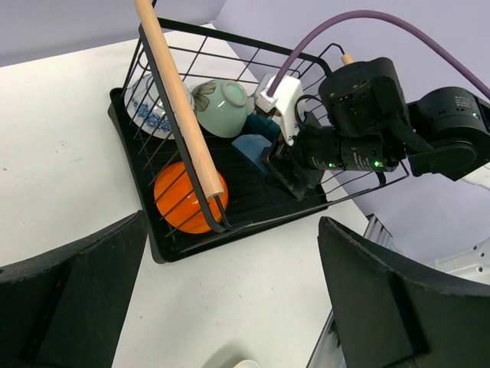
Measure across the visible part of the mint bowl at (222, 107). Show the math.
Physical size ≈ 11.2 cm
Edges: (200, 84), (243, 128)
Size in pixels = √((243 - 200)² + (128 - 84)²) = 62 px
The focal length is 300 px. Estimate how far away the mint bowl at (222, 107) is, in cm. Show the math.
Distance from the camera = focal length × physical size / size in pixels = 300 × 11.2 / 62 = 54.2 cm
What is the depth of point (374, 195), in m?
0.84
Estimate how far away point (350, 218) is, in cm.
79.7
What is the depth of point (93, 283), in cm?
9.7
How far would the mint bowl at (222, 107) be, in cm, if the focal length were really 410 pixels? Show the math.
Distance from the camera = focal length × physical size / size in pixels = 410 × 11.2 / 62 = 74.1 cm
